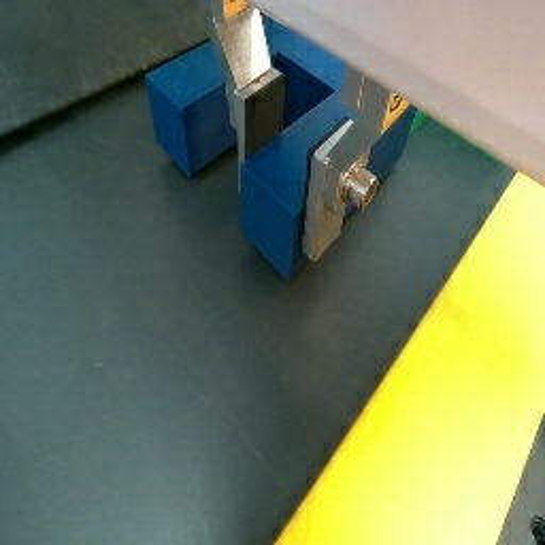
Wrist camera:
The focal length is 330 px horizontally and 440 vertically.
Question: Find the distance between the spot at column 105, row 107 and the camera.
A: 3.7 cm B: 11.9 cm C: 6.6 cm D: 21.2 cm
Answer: D

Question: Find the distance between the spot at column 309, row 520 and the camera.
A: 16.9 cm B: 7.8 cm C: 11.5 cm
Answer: B

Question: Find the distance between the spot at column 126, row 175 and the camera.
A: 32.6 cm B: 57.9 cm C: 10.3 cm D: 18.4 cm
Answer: D

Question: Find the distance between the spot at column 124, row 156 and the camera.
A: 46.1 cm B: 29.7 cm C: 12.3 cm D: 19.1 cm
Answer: D

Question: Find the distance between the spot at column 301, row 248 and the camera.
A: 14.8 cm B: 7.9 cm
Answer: A

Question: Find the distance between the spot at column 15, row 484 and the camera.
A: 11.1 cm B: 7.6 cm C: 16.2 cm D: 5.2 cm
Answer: A

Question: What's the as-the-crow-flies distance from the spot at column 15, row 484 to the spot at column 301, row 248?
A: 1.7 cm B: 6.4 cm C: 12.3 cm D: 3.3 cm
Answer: C

